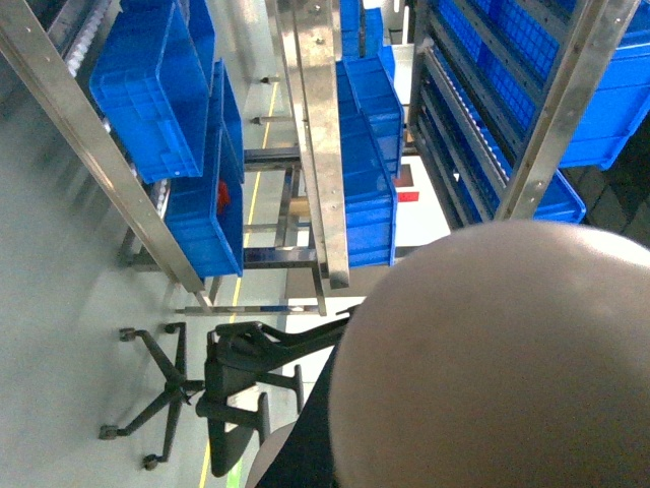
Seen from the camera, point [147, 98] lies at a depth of 97.2 centimeters.
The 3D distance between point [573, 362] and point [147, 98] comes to 110.6 centimeters.
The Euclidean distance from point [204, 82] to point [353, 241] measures 74.1 centimeters.
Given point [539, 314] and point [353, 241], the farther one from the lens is point [353, 241].
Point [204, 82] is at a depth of 137.5 centimeters.
